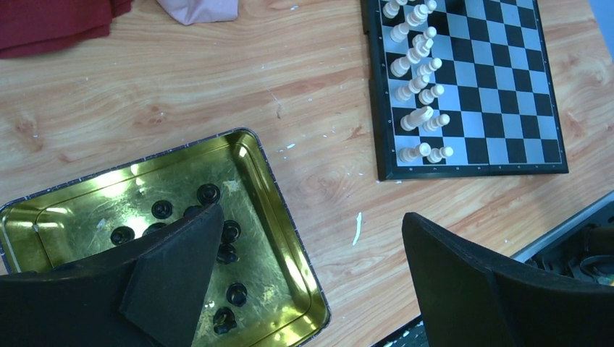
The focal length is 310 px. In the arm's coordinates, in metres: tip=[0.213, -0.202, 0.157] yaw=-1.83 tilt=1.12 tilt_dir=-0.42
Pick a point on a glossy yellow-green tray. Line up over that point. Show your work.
Glossy yellow-green tray: pixel (60, 222)
Spot straight below the gripper: (261, 228)
Error right in the picture ≈ -0.153 m
Error up in the picture ≈ -0.002 m
Picture right, in the arm's axes = (cos(yaw), sin(yaw)) = (cos(-1.83), sin(-1.83)) = (-0.256, -0.967)
Picture up, in the arm's axes = (-sin(yaw), cos(yaw)) = (0.967, -0.256)
Move = error right × picture right + error up × picture up = -0.153 × (-0.256, -0.967) + (-0.002) × (0.967, -0.256) = (0.037, 0.148) m
Goal = tip + move = (0.213, -0.202) + (0.037, 0.148) = (0.250, -0.054) m
Length of the move = √(0.037² + 0.148²) = 0.153 m
Lined up to begin with (within 0.02 m)? 0.153 ≥ 0.02, so no
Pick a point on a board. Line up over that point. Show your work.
Board: pixel (502, 134)
Spot straight below the gripper: (261, 228)
Error right in the picture ≈ 0.286 m
Error up in the picture ≈ 0.123 m
Picture right, in the arm's axes = (cos(yaw), sin(yaw)) = (cos(-1.83), sin(-1.83)) = (-0.256, -0.967)
Picture up, in the arm's axes = (-sin(yaw), cos(yaw)) = (0.967, -0.256)
Move = error right × picture right + error up × picture up = 0.286 × (-0.256, -0.967) + 0.123 × (0.967, -0.256) = (0.046, -0.308) m
Goal = tip + move = (0.213, -0.202) + (0.046, -0.308) = (0.259, -0.510) m
Length of the move = √(0.046² + (-0.308)²) = 0.311 m
Lined up to begin with (within 0.02 m)? 0.311 ≥ 0.02, so no
